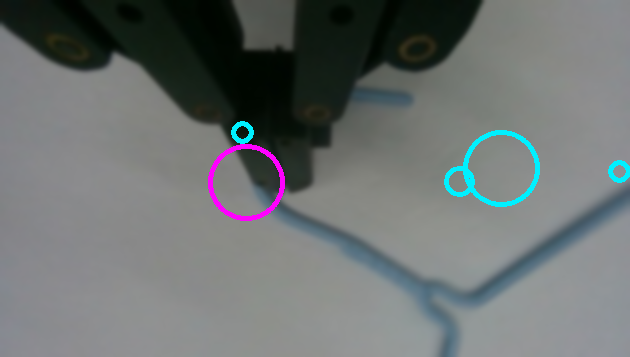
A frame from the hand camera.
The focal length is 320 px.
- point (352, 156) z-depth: 113 millimeters.
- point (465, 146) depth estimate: 116 millimeters.
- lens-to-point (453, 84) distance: 114 millimeters.
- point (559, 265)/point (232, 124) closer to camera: Point (232, 124).
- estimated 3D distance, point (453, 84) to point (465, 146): 23 millimeters.
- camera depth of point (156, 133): 108 millimeters.
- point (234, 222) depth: 112 millimeters.
